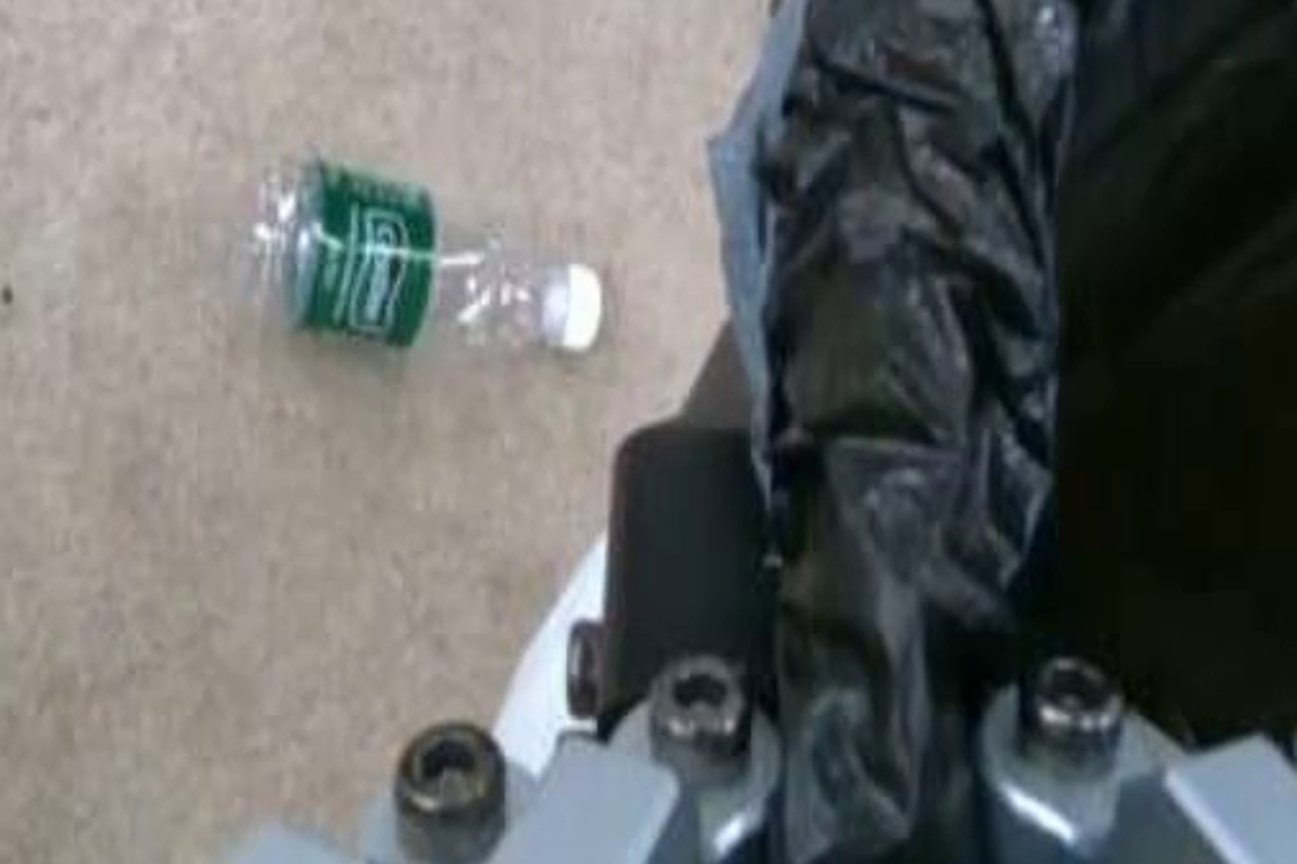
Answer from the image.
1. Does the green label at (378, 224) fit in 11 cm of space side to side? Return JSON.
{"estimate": true}
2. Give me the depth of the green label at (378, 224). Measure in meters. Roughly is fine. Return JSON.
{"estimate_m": 0.55}
